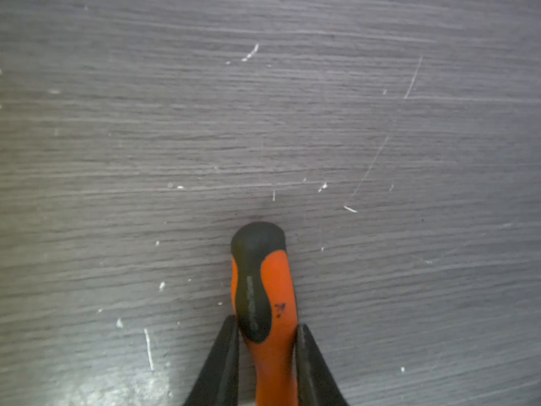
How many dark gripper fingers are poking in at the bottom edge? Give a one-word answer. Two
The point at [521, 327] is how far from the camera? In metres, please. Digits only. 0.117
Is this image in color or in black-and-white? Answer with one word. Color
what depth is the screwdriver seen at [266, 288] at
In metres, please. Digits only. 0.079
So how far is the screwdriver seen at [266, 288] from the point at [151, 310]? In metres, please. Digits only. 0.054
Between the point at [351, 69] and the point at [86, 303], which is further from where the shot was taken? point at [351, 69]
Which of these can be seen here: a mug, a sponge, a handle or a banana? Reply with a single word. Handle
